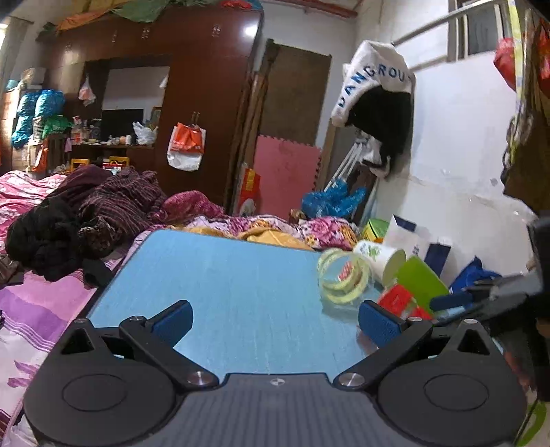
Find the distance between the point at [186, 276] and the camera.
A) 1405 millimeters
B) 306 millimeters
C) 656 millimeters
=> B
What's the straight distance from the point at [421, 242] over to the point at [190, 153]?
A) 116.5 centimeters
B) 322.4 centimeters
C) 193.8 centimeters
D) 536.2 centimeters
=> C
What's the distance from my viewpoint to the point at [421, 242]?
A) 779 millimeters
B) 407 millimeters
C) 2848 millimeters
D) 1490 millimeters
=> A
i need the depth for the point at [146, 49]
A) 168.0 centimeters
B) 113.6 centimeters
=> A
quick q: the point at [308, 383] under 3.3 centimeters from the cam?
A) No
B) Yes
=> A
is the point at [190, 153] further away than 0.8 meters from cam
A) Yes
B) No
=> A
